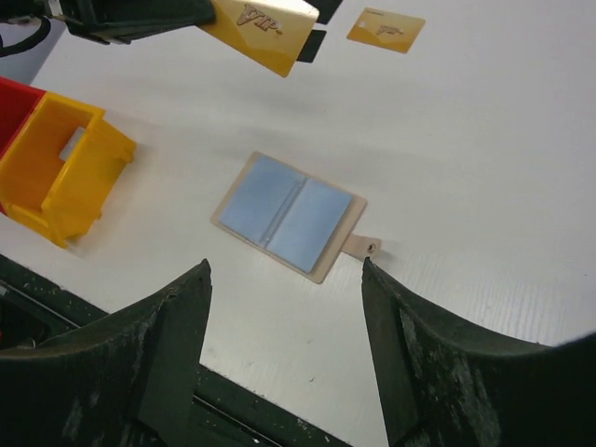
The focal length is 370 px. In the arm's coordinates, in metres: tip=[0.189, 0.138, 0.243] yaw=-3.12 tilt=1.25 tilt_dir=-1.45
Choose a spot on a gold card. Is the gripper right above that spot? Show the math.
Gold card: pixel (394, 32)
Spot straight below the gripper: (363, 326)
Error right in the picture ≈ 0.067 m
Error up in the picture ≈ 0.355 m
Picture right, in the arm's axes = (cos(yaw), sin(yaw)) = (cos(-3.12), sin(-3.12)) = (-1.000, -0.022)
Picture up, in the arm's axes = (-sin(yaw), cos(yaw)) = (0.022, -1.000)
Move = error right × picture right + error up × picture up = 0.067 × (-1.000, -0.022) + 0.355 × (0.022, -1.000) = (-0.059, -0.356) m
Target = tip + move = (0.189, 0.138) + (-0.059, -0.356) = (0.130, -0.218) m
Length of the move = √((-0.059)² + (-0.356)²) = 0.361 m
Lined up (within 0.02 m)? 0.361 ≥ 0.02, so no
